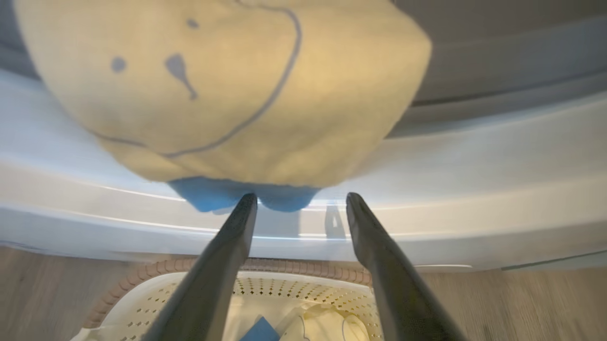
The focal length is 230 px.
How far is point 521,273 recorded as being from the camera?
409mm
